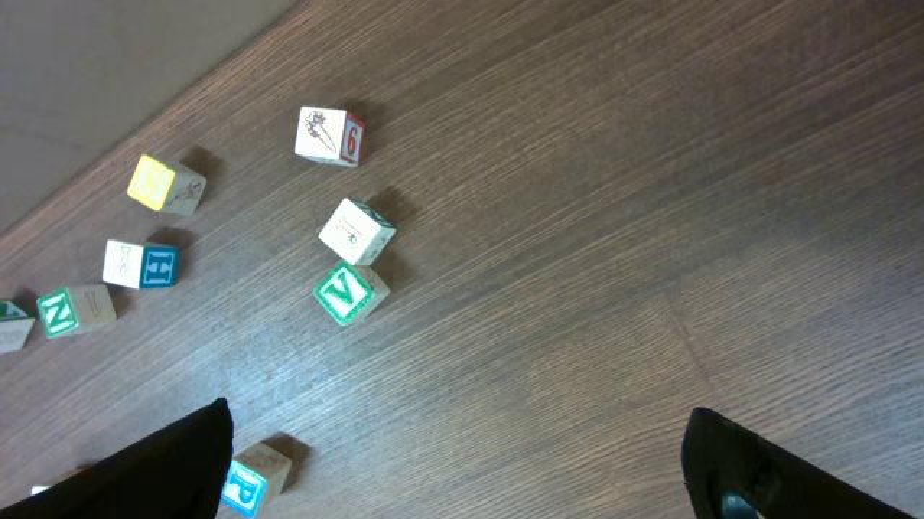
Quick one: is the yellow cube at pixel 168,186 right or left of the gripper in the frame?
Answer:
left
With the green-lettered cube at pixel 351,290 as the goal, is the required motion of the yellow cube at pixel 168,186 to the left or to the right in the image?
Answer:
right
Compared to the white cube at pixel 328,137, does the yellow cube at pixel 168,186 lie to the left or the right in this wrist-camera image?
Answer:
left
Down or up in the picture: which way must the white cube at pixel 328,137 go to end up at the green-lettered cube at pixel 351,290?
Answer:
down
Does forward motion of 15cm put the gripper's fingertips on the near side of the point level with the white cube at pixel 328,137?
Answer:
yep
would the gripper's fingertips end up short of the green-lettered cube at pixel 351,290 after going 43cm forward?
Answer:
nope
